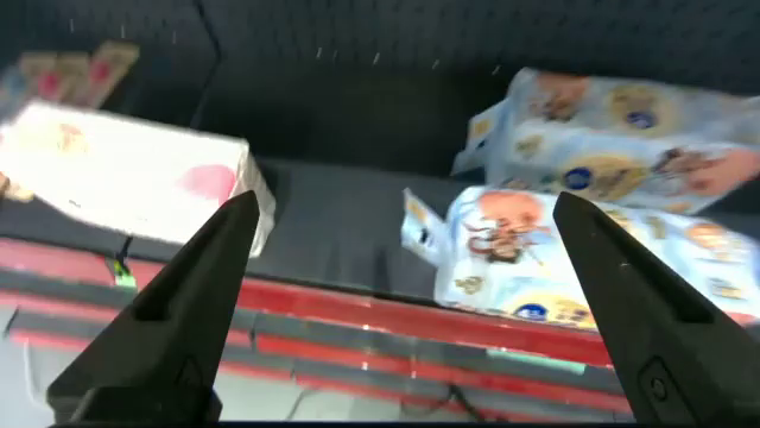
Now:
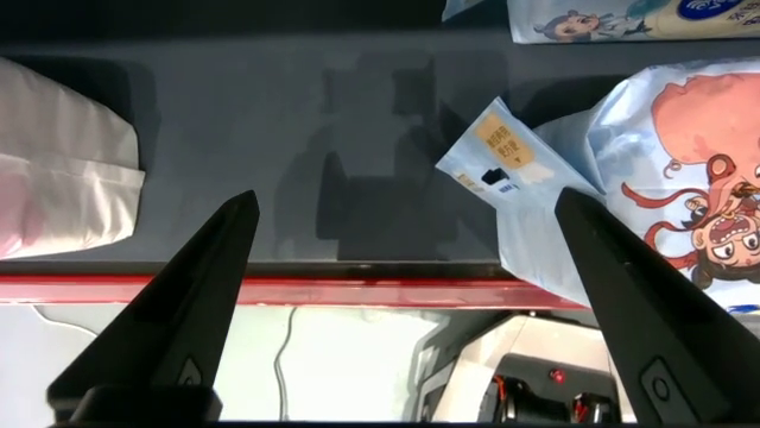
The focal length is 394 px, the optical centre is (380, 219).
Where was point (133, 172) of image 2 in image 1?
[271, 222]
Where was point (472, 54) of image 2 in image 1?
hidden
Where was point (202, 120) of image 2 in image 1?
[311, 203]
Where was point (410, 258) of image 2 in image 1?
[418, 294]
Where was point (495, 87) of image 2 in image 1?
hidden
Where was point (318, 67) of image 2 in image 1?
[380, 186]
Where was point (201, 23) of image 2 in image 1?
[321, 156]
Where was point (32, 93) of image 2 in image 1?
[255, 170]
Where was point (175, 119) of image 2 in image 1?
[296, 200]
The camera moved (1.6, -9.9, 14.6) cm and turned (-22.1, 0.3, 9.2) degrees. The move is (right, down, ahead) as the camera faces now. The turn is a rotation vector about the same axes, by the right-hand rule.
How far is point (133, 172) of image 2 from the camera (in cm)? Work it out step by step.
Match in image 1: (271, 222)
Lens distortion: small
Corrected for the turn = (271, 222) rotated by (22.1, -0.3, -9.2) degrees = (251, 83)
Disparity in x = 251 - 133 = 118 px
Pixels from centre = 251 - 380 = -129 px
Depth = (focal length · move right - pixels from centre · move ahead) / disparity = (394 · 1.6 - (-129) · 14.6) / 118 = (630.4 - (-1883.4)) / 118 = 2513.8 / 118 = 21.3 cm
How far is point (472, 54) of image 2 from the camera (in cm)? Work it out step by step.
Match in image 1: hidden, so can't triangulate
Estimated depth ≈ 22.1 cm
